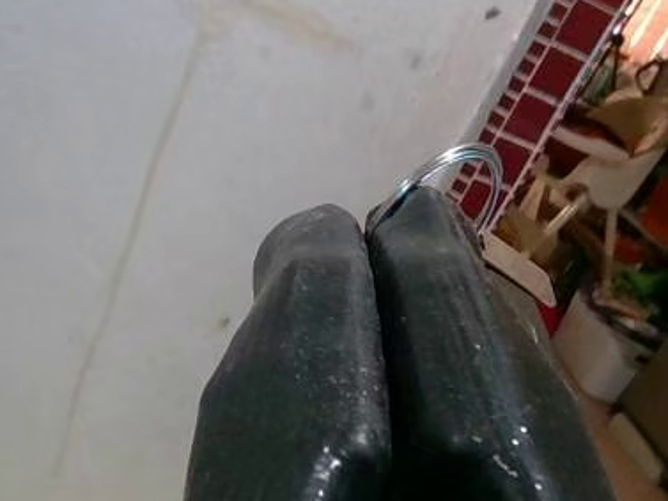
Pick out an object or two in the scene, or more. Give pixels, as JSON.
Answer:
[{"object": "key ring", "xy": [445, 174]}]

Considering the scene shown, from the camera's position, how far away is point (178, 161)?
0.699 meters

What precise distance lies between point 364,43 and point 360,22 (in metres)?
0.020

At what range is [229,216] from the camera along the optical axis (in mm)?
735

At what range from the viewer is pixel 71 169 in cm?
68.5

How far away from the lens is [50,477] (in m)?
0.854

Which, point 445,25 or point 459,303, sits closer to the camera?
point 459,303

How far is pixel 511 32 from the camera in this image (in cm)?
68.8

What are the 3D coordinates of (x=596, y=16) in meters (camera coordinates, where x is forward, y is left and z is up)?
(0.646, -0.236, 0.211)

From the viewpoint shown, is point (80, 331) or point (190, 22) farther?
point (80, 331)

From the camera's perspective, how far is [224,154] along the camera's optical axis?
70.1 cm

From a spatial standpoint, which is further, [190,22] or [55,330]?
[55,330]

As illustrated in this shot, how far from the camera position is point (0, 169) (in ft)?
2.199

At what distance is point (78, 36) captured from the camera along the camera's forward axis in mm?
623

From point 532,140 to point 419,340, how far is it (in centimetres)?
66.1

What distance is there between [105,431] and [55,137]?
1.179 ft

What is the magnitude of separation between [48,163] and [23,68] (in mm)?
96

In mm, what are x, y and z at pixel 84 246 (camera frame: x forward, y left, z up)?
(727, 256, 4)
